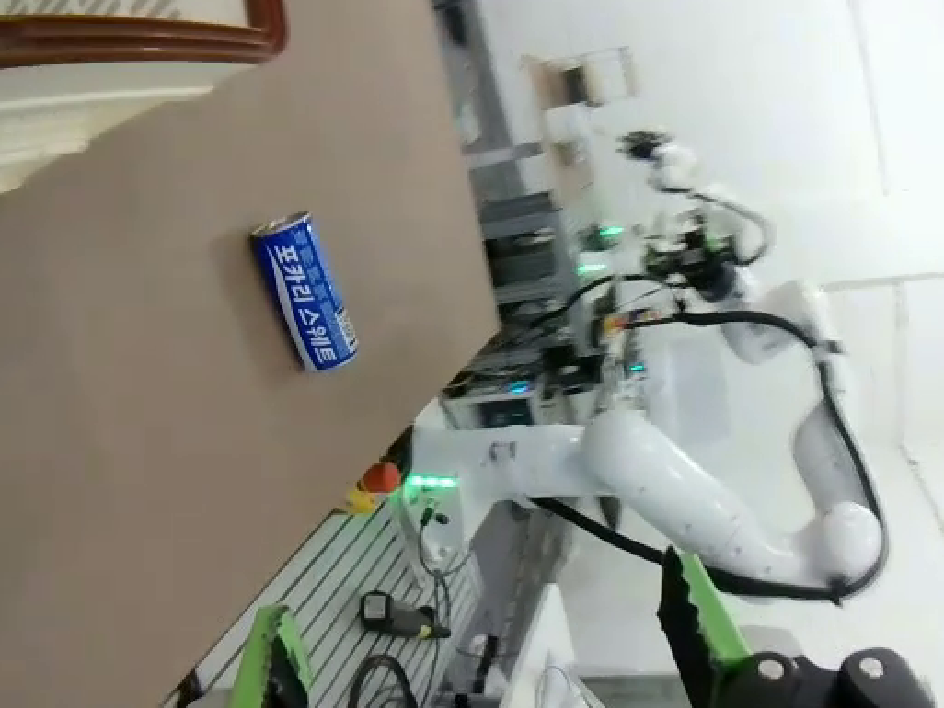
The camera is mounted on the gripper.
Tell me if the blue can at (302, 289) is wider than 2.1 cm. Yes
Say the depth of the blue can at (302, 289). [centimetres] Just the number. 51.7
